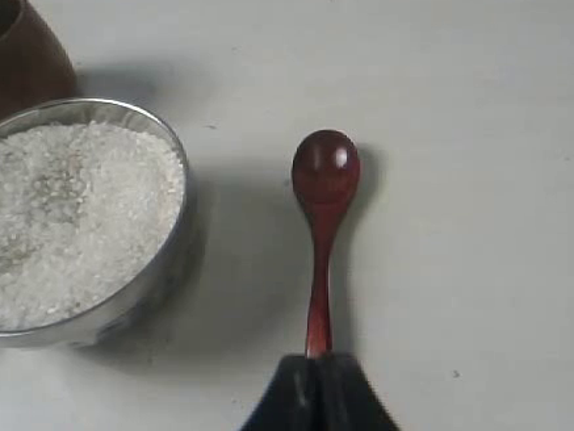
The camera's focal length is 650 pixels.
Input: Calculate the distance from point x=342, y=393 to point x=493, y=38. [cm] Leave out the unit.
Output: 37.8
Input: From where this photo was taken, how far away is point x=536, y=385 (cm)? Leave out the unit.
Output: 29.4
Input: Estimate the real-world distance between point x=536, y=385 and point x=511, y=411. [cm] Leave out the unit.
Output: 1.8
Input: Point x=453, y=376 is how far from point x=4, y=405 (cm)? Leave out the unit.
Output: 22.4
Input: please estimate depth for point x=493, y=38
[cm] Leave out the unit.
Output: 42.3
Input: What's the distance from my viewpoint to point x=392, y=224 (cm)? Leave out the unit.
Output: 35.6
